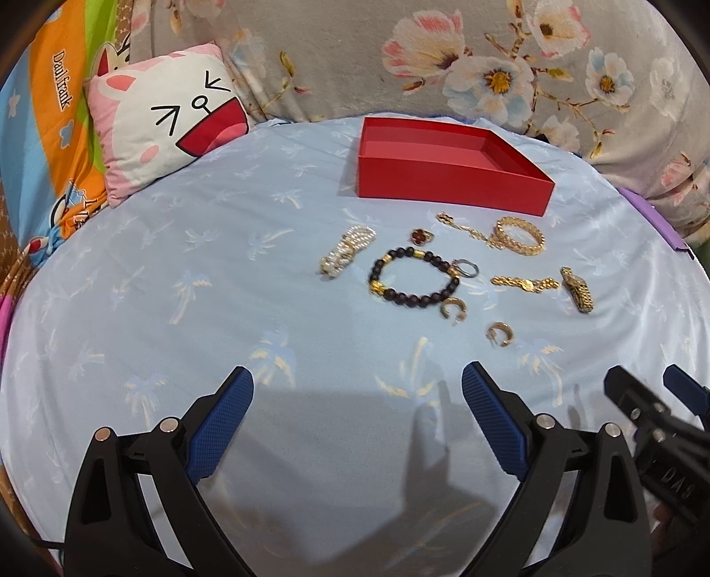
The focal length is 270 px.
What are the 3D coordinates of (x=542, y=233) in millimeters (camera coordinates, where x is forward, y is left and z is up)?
(253, -213, 63)

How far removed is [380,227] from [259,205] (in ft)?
0.458

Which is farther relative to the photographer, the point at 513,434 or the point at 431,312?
the point at 431,312

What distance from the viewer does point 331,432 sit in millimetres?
122

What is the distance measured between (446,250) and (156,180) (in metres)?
0.529

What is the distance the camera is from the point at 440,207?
27.9 cm

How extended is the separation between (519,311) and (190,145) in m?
0.579

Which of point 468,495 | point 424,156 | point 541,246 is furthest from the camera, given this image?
point 424,156

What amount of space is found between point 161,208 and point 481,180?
41.3 cm

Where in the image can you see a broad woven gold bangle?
(519,235)

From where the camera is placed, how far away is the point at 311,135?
1.485ft

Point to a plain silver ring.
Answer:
[467,267]

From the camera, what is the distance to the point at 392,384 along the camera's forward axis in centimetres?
14.0

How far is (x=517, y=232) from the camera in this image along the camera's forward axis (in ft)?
0.821

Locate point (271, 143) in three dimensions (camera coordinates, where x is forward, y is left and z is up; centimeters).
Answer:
(43.7, 15.5, 26.7)

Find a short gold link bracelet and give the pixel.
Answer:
(524, 282)

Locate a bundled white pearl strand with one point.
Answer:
(346, 253)

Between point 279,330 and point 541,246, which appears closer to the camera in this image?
point 279,330

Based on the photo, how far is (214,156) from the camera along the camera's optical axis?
1.439 ft

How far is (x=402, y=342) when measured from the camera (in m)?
0.159

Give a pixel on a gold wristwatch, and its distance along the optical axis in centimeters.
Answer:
(577,289), 18.0 centimeters

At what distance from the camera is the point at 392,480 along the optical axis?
0.104 meters

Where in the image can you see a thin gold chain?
(462, 227)
